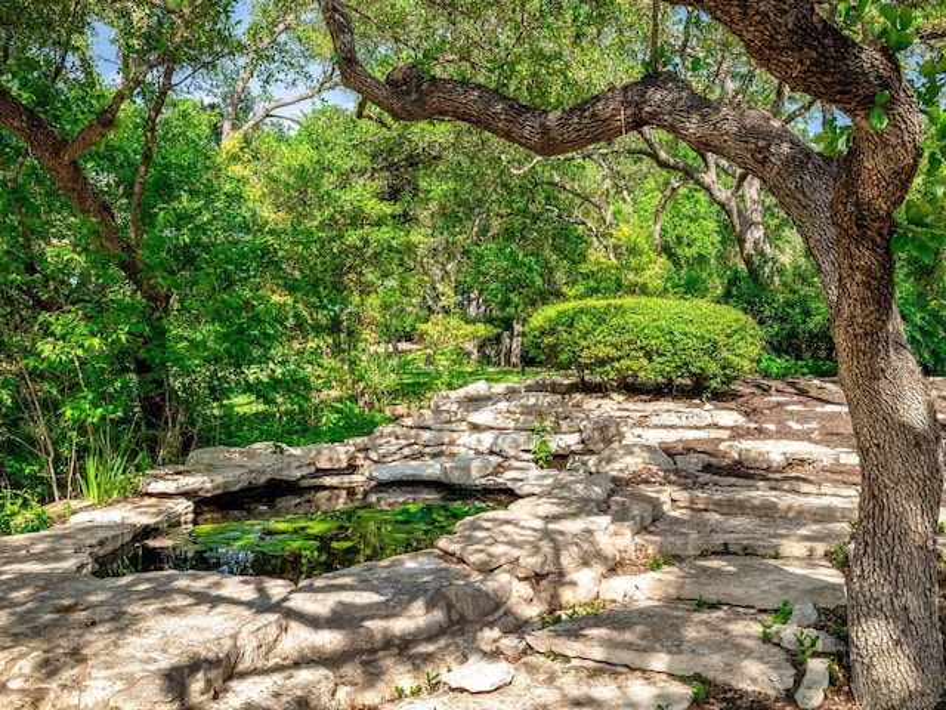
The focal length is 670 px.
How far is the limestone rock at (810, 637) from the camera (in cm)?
303.7
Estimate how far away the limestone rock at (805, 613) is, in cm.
328.3
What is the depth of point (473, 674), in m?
2.95
